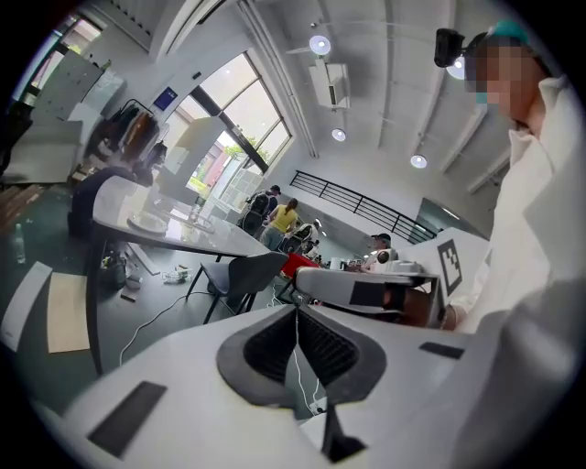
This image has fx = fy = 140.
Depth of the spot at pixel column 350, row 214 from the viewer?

around 15.7 feet

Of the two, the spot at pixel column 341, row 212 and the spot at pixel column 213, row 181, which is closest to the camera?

the spot at pixel column 213, row 181

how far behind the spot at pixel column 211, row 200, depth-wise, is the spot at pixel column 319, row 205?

around 6.1 feet

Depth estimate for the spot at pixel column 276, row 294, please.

around 7.2 feet

